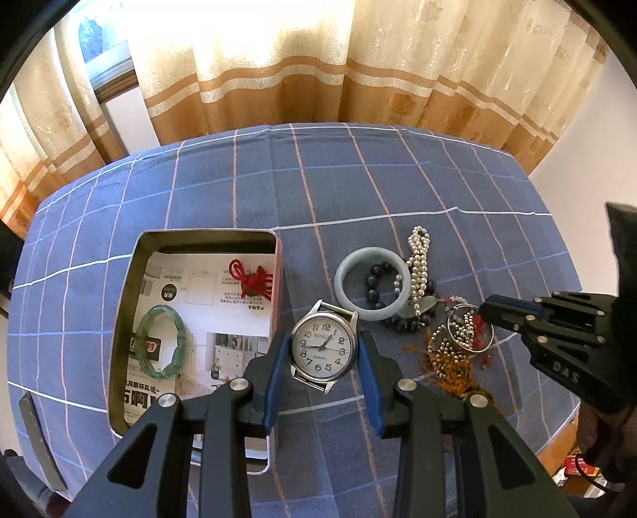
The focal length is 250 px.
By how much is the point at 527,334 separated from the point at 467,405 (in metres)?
0.108

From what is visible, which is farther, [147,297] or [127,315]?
[147,297]

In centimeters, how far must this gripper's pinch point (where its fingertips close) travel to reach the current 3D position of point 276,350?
3.6

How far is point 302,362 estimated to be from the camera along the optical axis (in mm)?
113

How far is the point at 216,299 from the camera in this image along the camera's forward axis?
22.2cm

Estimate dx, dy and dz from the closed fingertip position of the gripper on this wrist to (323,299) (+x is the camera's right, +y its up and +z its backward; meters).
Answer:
(0.002, 0.011, -0.103)

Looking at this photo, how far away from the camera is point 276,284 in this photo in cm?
19.1

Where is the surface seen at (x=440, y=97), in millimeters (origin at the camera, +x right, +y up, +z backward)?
(421, 624, -618)

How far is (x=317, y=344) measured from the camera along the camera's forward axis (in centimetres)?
11.3

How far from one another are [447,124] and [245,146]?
91.4cm

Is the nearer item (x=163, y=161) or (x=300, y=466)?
(x=300, y=466)

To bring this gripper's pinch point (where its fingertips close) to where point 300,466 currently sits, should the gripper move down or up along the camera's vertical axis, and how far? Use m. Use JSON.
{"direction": "down", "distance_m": 0.134}

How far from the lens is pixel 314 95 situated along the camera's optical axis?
584 mm

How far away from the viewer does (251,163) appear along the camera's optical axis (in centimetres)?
29.5

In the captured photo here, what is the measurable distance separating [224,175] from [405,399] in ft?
1.033

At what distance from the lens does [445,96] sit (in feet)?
2.006

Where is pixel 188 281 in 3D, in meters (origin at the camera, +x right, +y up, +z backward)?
(-0.136, -0.008, -0.225)

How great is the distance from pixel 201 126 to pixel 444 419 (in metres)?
0.834

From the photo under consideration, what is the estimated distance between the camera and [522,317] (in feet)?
0.430

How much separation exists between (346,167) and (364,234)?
110 millimetres

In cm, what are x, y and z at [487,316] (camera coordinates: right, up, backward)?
(13.2, -3.4, -16.0)

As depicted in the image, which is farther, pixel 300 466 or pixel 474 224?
pixel 474 224

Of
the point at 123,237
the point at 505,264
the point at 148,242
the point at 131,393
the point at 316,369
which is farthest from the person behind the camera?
the point at 505,264

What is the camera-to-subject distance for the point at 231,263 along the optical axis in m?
0.224

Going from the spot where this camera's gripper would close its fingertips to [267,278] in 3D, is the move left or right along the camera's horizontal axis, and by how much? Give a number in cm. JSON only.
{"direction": "left", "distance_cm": 4.9}

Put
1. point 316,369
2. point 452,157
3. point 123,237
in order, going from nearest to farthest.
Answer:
point 316,369
point 123,237
point 452,157

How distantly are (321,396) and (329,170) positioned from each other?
0.872ft
